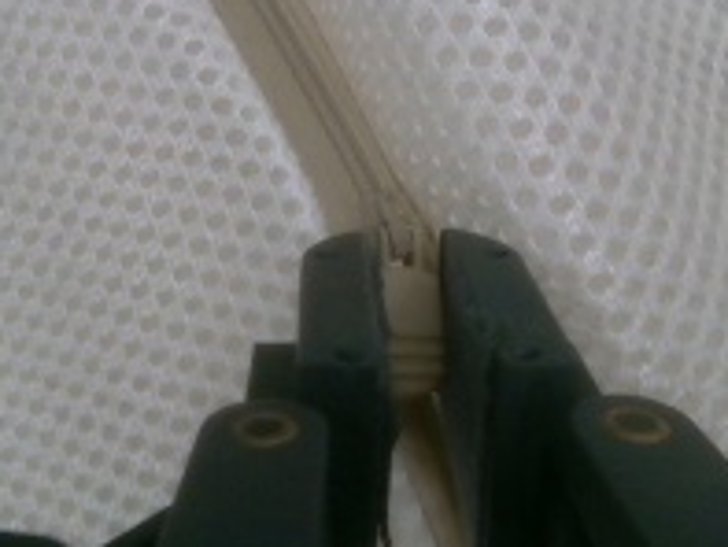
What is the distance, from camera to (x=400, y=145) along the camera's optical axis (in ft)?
0.348

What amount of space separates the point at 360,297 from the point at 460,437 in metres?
0.018

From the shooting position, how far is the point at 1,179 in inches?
4.35

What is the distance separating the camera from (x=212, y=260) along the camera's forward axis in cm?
9.8

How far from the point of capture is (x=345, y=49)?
11.2 cm

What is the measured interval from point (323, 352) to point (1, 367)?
5.5cm

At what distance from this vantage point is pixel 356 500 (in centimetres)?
7.6

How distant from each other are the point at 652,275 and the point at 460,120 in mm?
31

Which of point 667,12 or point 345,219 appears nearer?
point 345,219

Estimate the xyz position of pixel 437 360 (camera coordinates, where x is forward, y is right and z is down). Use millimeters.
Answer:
(93, 8, 10)

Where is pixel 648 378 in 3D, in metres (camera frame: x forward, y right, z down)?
(0.101, 0.035, 0.013)

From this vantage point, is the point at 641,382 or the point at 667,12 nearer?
the point at 641,382

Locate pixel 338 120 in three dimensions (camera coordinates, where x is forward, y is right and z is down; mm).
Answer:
(107, -4, -21)

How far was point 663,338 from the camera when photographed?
0.338 feet

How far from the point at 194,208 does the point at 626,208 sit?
0.180 ft

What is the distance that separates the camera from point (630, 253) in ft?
0.336

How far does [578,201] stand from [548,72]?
0.018 meters

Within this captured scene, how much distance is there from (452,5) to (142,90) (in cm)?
4.4

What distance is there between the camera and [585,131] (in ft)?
0.337

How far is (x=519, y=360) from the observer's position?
7.6 cm
